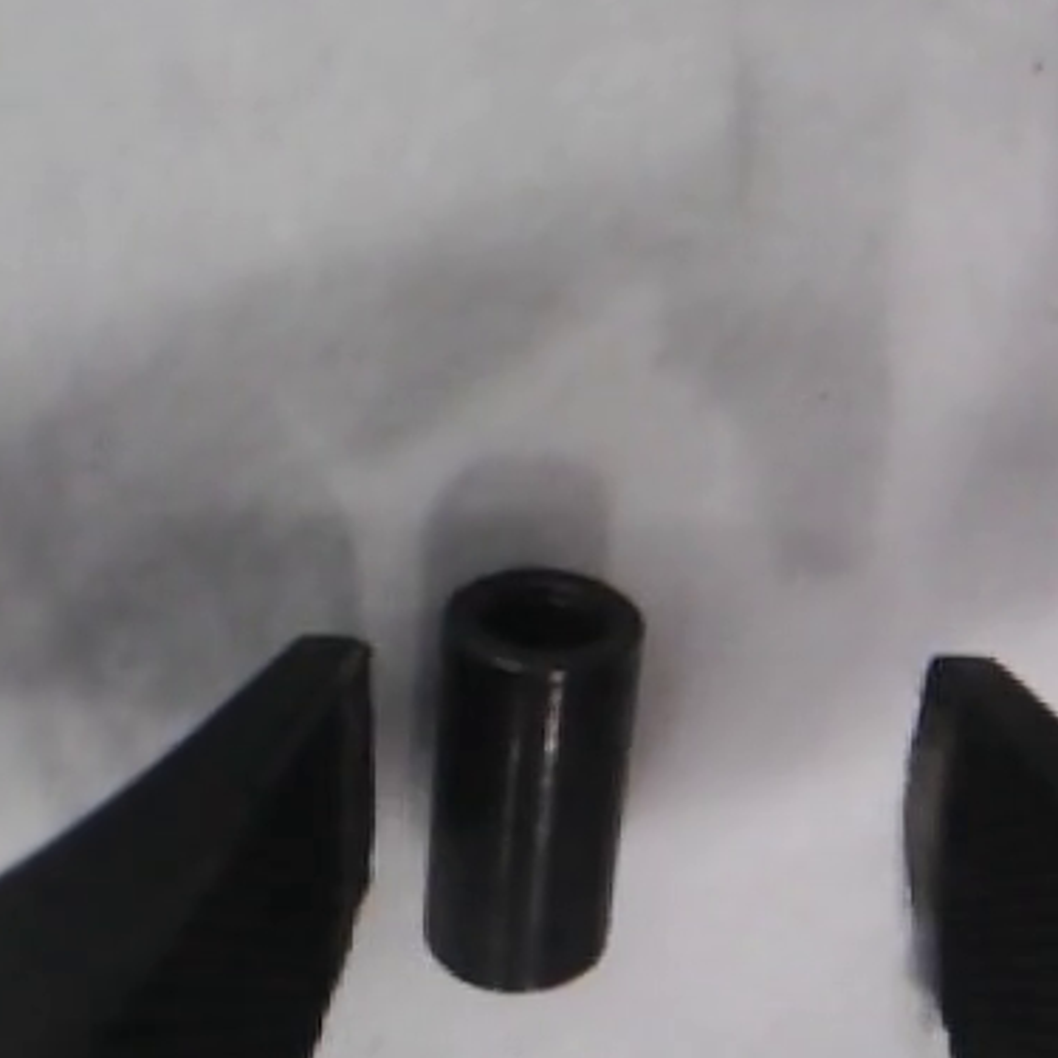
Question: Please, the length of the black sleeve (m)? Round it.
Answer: close to 0.03 m

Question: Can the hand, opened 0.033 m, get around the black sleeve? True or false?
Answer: True.

